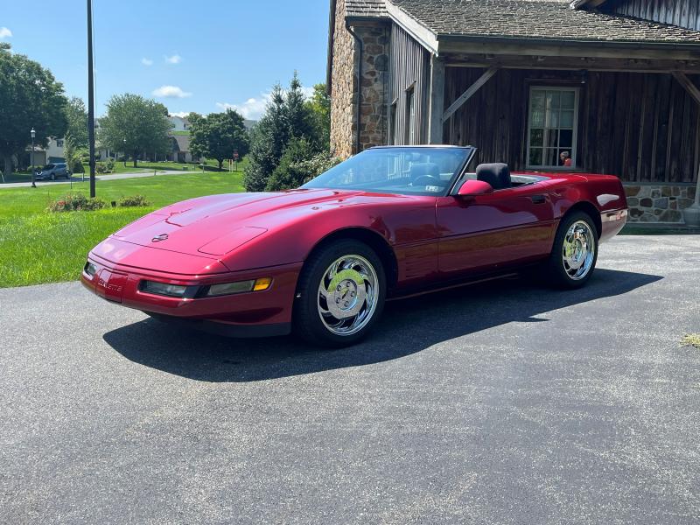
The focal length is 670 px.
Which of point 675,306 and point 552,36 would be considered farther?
point 552,36

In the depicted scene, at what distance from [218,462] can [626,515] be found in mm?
1497

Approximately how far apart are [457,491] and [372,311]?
1961 millimetres

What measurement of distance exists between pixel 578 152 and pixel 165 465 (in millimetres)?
11981

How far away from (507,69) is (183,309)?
35.1 feet

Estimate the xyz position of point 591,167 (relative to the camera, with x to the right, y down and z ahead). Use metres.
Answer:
(4.71, -1.85, 12.97)

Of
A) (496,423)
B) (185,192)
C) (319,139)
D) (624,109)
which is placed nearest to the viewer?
(496,423)

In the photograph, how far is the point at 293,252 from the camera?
151 inches

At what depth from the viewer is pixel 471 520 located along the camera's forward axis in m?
2.22

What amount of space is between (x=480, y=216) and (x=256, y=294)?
6.56 feet

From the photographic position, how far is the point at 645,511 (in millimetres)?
2289

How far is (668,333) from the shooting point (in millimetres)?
4488

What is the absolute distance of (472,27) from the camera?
10727mm

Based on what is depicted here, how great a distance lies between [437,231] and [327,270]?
1.01m

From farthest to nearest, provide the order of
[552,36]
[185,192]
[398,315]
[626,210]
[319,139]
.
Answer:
[185,192], [319,139], [552,36], [626,210], [398,315]

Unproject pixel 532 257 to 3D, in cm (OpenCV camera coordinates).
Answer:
(149, -4, 546)

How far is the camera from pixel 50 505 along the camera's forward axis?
2.29 m

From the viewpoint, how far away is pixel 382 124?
53.5ft

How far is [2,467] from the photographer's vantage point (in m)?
2.56

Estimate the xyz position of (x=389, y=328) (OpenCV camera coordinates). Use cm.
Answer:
(28, 46, 462)

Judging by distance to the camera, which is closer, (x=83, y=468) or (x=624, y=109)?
(x=83, y=468)

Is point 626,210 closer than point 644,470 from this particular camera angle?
No

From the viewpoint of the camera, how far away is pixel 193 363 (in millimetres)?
3832
